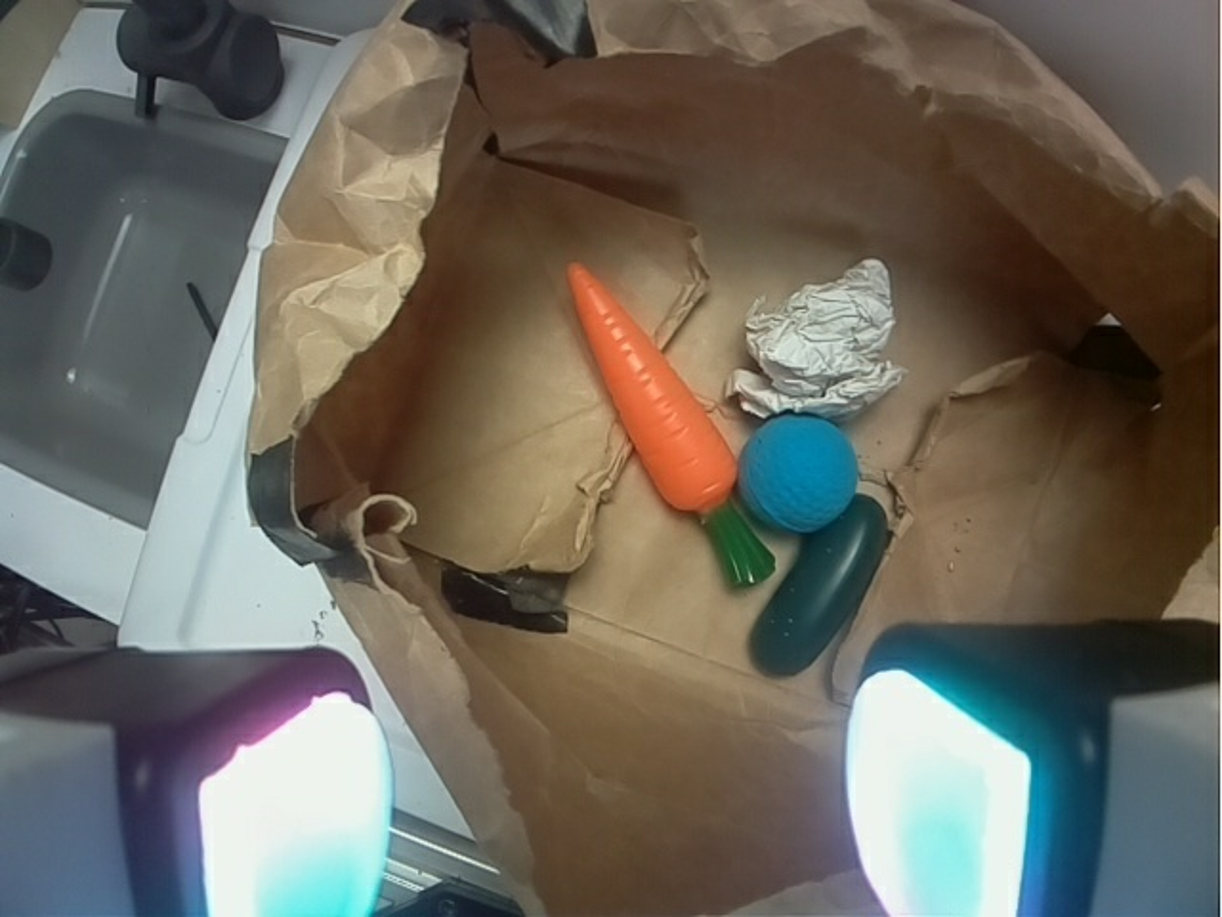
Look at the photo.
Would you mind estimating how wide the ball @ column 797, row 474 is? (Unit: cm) 3.7
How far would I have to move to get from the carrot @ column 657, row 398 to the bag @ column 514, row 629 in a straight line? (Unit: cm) 9.7
